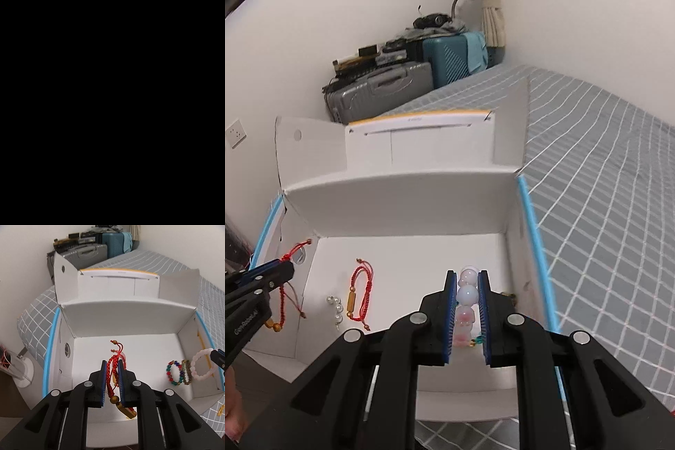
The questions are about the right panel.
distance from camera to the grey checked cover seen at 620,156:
45.6 cm
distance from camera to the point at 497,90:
73.2 cm
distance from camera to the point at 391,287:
27.9 cm
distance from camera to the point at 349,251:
31.7 cm
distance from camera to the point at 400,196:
26.0 cm
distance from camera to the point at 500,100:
67.3 cm
